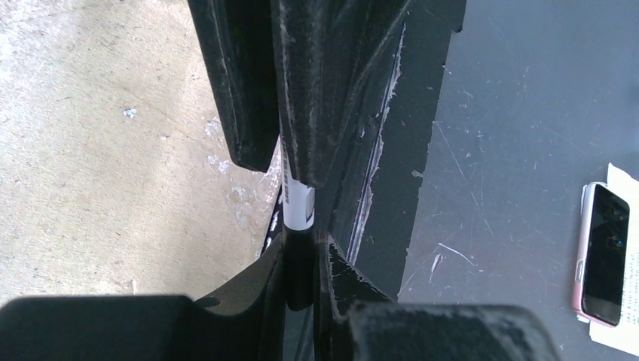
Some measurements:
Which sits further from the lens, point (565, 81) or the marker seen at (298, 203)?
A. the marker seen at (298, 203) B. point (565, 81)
B. point (565, 81)
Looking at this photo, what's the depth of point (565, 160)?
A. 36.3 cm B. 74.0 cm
A. 36.3 cm
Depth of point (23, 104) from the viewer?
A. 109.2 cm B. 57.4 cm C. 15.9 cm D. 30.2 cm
C. 15.9 cm
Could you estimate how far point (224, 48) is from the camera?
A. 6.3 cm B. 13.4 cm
A. 6.3 cm
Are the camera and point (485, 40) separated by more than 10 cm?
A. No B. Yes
B. Yes
